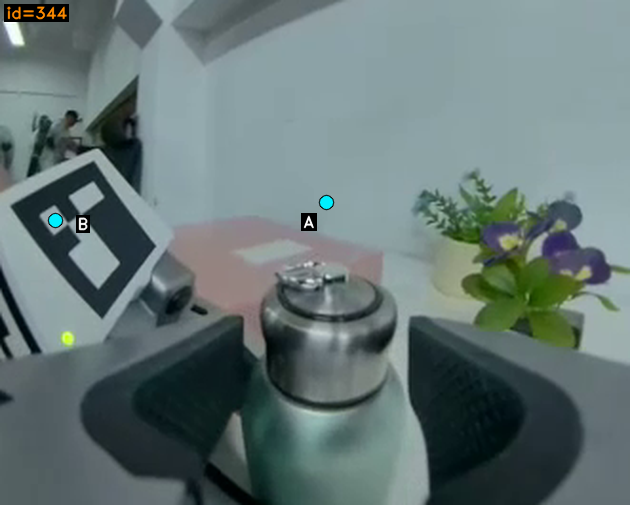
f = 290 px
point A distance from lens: 69.3 cm
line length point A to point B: 62.8 cm
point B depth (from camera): 8.8 cm
